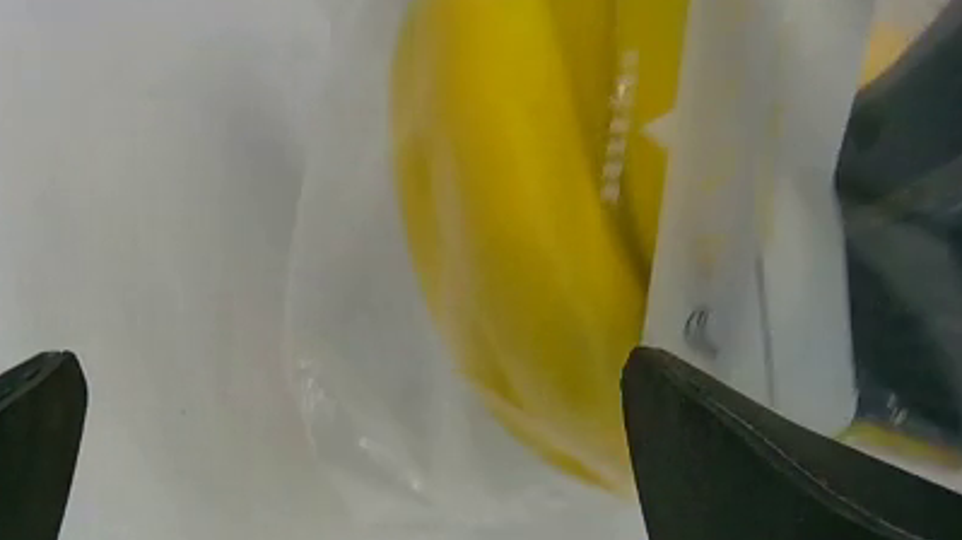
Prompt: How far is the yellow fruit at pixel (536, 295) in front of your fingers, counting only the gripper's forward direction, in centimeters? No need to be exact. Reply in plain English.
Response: The fingertips would draw level with the yellow fruit at pixel (536, 295) after a forward move of 4 centimeters.

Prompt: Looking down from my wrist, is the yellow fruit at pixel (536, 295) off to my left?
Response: nope

